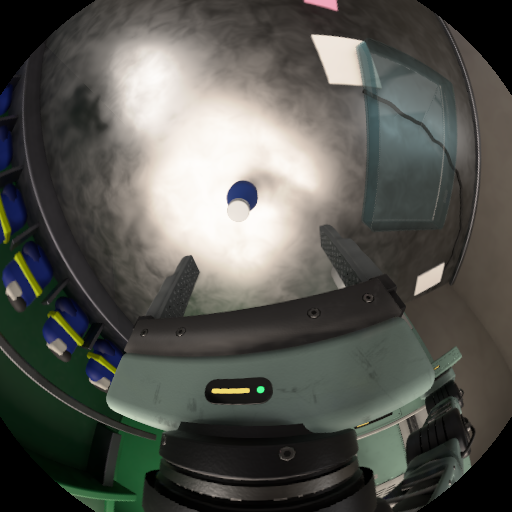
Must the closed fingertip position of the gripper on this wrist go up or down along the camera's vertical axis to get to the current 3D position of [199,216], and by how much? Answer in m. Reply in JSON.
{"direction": "up", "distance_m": 0.070}

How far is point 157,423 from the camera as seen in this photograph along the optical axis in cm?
3.1

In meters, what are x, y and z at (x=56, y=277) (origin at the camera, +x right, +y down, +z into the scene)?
(-0.646, 0.070, 0.329)

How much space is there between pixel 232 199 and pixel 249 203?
2.4cm

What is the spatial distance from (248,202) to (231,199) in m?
0.024

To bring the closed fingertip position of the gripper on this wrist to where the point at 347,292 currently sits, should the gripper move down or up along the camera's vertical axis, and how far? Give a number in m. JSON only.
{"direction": "down", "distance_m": 0.018}

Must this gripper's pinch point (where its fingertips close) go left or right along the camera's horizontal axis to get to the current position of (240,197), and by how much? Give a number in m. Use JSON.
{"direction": "left", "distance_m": 0.020}

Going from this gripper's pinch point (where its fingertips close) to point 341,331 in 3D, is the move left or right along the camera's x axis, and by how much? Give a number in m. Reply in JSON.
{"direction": "right", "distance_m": 0.026}

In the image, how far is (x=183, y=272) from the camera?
5.24 inches

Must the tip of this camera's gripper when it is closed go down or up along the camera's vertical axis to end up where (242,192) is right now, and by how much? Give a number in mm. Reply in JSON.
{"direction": "up", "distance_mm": 83}

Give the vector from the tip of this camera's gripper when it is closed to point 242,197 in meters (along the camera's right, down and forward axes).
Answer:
(-0.018, -0.072, 0.078)

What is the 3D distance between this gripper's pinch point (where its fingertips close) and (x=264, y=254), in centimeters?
22.1

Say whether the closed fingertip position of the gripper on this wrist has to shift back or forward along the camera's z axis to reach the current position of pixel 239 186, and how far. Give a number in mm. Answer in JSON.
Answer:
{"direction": "forward", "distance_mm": 102}

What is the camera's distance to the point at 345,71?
172mm

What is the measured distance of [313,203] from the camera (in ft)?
1.041

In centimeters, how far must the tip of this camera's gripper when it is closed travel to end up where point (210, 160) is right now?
21.5

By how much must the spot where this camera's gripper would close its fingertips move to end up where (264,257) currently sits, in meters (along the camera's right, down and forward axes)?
(0.018, 0.008, 0.224)

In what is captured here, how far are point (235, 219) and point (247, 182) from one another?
0.308ft

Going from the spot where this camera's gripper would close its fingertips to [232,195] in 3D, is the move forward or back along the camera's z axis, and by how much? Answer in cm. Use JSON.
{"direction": "forward", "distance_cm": 9.0}

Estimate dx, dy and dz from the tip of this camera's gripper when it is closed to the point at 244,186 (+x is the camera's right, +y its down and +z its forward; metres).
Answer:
(-0.017, -0.098, 0.102)
